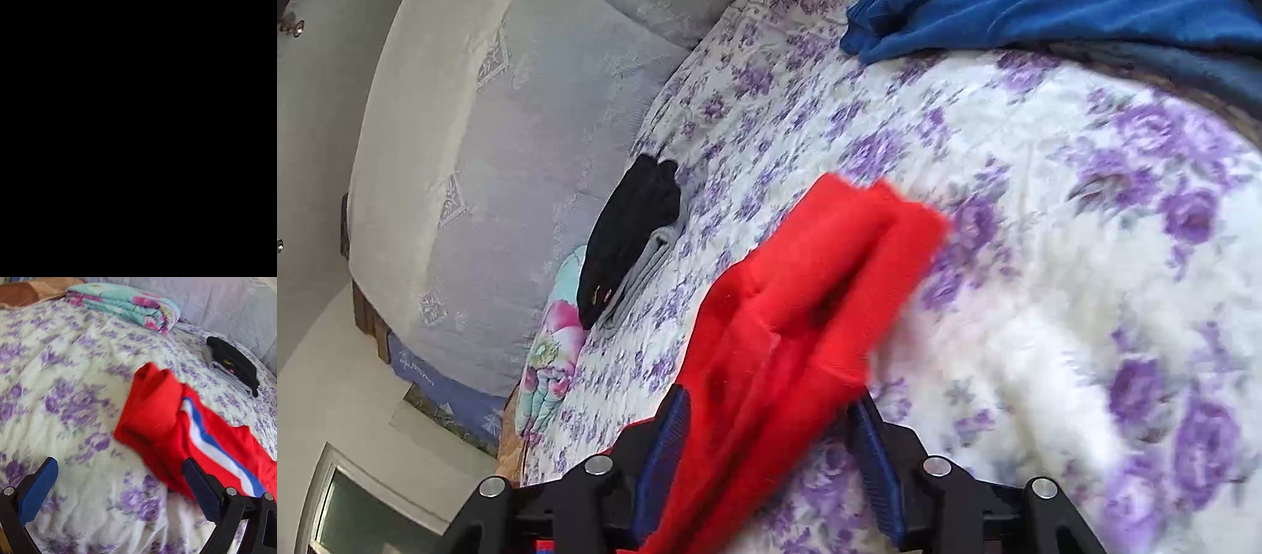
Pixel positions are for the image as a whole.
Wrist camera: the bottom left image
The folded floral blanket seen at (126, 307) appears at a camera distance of 45 centimeters.
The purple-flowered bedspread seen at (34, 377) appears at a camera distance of 14 centimeters.
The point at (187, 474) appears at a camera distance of 10 centimeters.
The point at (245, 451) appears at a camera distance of 21 centimeters.
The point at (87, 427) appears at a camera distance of 13 centimeters.
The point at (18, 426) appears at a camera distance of 10 centimeters.
